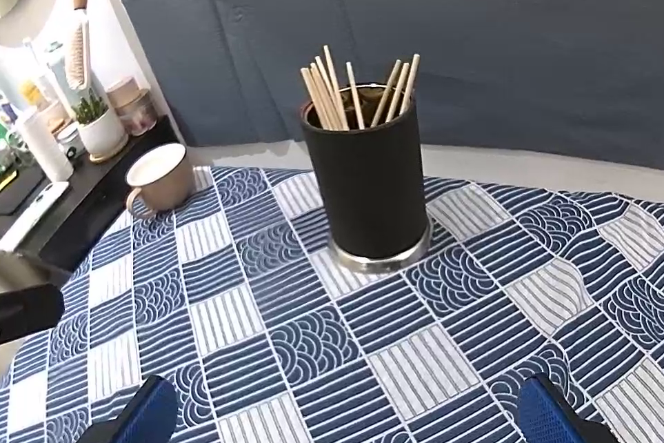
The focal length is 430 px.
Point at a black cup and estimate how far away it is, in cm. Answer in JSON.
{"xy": [367, 170], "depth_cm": 35.8}
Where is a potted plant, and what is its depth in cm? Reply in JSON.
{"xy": [103, 136], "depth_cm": 61.7}
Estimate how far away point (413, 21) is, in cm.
43.8
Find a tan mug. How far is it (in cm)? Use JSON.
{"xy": [161, 179], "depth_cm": 55.0}
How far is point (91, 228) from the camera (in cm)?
58.8
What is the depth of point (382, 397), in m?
0.34
